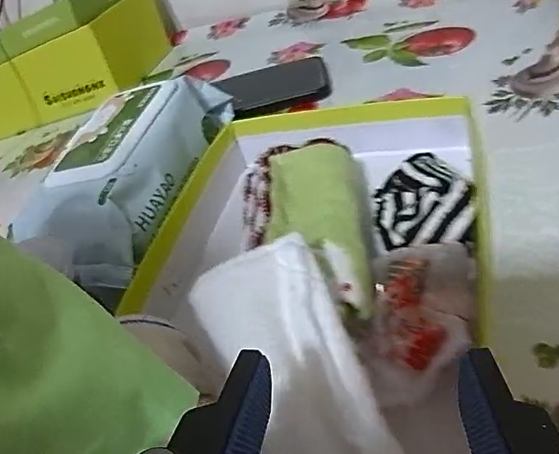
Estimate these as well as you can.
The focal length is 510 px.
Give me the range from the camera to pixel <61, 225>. Roughly 0.260 m from the viewpoint.
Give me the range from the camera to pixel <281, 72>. Roughly 0.426 m from the viewpoint.
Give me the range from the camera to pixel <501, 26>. Roughly 0.383 m from the viewpoint.
